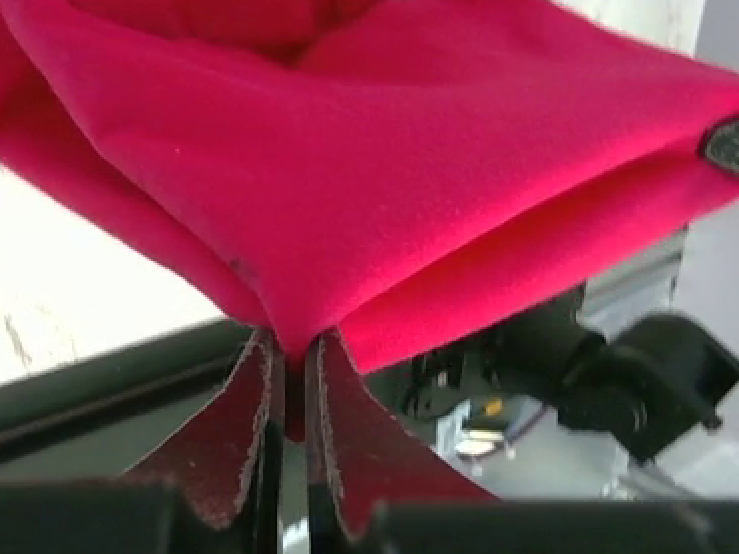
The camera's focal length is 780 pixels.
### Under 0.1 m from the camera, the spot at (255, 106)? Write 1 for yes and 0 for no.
0

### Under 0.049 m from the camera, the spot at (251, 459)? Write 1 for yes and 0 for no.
0

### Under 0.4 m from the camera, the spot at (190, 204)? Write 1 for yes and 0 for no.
1

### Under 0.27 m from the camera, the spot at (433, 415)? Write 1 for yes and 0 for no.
0

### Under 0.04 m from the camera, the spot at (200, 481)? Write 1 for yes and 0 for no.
0

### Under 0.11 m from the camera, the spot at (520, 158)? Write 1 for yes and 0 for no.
0

